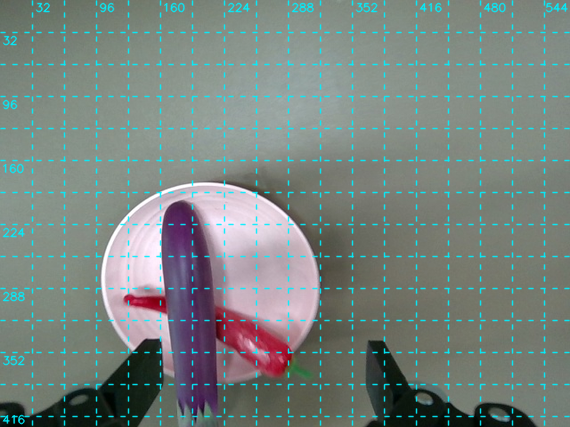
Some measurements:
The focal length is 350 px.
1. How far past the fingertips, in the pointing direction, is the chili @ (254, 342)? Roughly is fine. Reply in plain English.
Only counting the approach direction, the chili @ (254, 342) is forward of the fingertip plane by 150 mm.
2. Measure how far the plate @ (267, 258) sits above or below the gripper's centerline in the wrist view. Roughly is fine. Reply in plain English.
On the wrist cam picture, the plate @ (267, 258) is away from where the fingers aim, vertically, by 9 mm up.
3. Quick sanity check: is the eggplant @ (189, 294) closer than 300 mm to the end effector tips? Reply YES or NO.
YES
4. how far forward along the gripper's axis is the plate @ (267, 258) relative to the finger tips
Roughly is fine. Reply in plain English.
The forward distance from the fingertips along the tool axis to the plate @ (267, 258) is 166 mm.
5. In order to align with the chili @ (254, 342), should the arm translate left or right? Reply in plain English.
Measured against the claw, the chili @ (254, 342) lies left.
